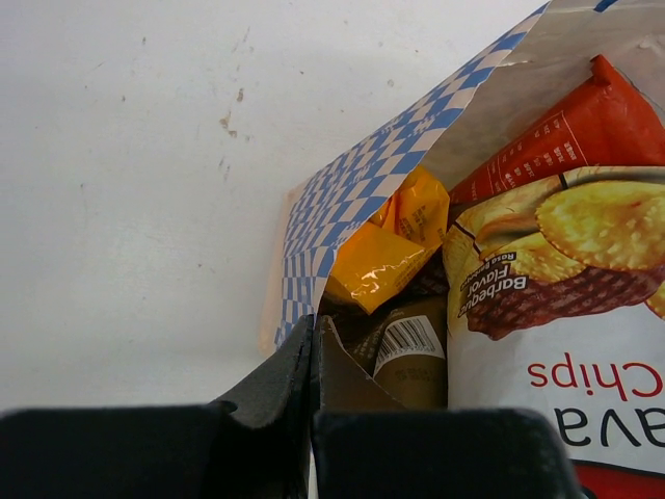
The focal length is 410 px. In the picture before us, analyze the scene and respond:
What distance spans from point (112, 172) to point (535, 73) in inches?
13.62

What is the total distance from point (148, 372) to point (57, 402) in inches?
2.86

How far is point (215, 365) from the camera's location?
367mm

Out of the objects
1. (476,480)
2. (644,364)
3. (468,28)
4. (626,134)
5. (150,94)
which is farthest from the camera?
(468,28)

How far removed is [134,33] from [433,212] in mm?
339

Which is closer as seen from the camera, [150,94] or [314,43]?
[150,94]

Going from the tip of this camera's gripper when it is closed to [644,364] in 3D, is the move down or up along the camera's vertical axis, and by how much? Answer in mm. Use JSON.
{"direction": "down", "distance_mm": 22}

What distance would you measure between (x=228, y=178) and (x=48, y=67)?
0.606 feet

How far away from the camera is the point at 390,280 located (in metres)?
0.229

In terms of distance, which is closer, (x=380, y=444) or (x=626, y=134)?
(x=380, y=444)

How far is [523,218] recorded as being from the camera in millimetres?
228

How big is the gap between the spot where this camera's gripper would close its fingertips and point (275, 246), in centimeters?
24.9

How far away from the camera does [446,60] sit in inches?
18.16

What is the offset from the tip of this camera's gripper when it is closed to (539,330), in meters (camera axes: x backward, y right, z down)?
(-0.038, 0.101, 0.011)

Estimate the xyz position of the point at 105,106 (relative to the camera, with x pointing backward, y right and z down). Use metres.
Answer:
(-0.368, -0.215, -0.134)

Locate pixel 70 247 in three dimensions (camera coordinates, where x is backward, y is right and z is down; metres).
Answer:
(-0.349, -0.234, -0.004)

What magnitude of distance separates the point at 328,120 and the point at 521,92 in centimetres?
22.1

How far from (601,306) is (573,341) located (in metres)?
0.021

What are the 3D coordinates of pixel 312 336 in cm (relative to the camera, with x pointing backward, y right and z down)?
(-12.1, -0.8, 2.5)

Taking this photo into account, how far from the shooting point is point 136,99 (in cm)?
37.5

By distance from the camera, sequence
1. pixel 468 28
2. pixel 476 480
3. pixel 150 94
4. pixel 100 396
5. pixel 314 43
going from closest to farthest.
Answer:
1. pixel 476 480
2. pixel 100 396
3. pixel 150 94
4. pixel 314 43
5. pixel 468 28

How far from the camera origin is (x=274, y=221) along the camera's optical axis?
394mm

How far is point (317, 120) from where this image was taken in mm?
416

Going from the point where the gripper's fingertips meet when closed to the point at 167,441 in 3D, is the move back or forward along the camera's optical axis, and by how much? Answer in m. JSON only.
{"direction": "back", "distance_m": 0.117}

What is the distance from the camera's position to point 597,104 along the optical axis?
223mm

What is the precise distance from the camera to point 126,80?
375mm

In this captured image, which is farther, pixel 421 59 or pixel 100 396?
pixel 421 59
